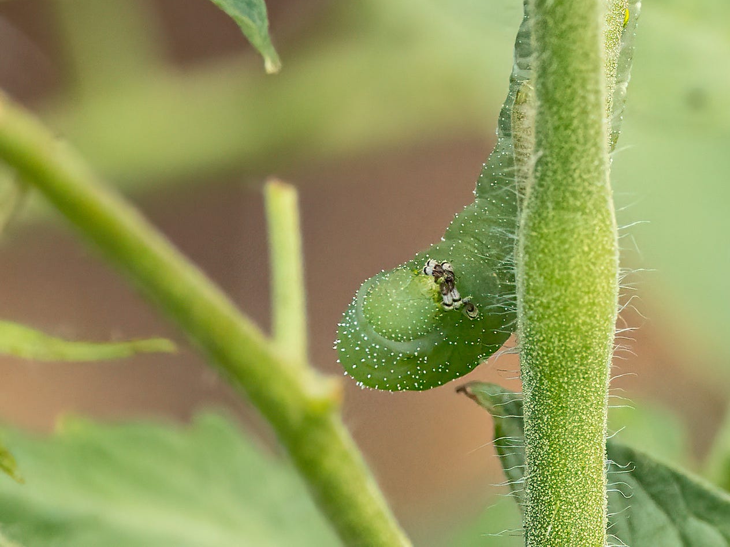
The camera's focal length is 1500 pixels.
Q: What's the z-distance of the thin green stem @ x=287, y=270 from the camera (centimetres)?
A: 13.7 centimeters
Q: What's the z-distance of the spot at pixel x=531, y=372 from the camera (centimetres)?
A: 9.7 centimeters
Q: What's the z-distance of the spot at pixel x=577, y=224 from the camera (centimetres)?
A: 9.4 centimeters
Q: What's the z-distance of the spot at pixel x=399, y=352 from the camera (centimetres)?
A: 11.8 centimeters
Q: What's the z-distance of the spot at pixel x=294, y=329 from the camera (centimetres)?
A: 13.3 centimeters
